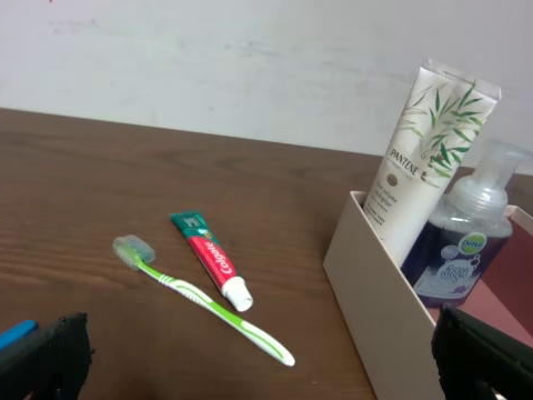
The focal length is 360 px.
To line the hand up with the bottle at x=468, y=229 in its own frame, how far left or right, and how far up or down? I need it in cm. 17.8 right, then 8.0 down
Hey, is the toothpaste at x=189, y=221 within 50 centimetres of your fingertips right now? yep
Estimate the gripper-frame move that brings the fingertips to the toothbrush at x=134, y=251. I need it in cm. 10.8 left, then 11.2 down, then 20.1 forward
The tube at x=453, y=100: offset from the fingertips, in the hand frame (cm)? 13.2 right, then 2.7 up, then 17.2 forward
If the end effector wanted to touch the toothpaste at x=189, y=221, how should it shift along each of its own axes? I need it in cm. 6.8 left, then 11.3 down, then 25.8 forward
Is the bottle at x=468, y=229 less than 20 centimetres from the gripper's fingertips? nope
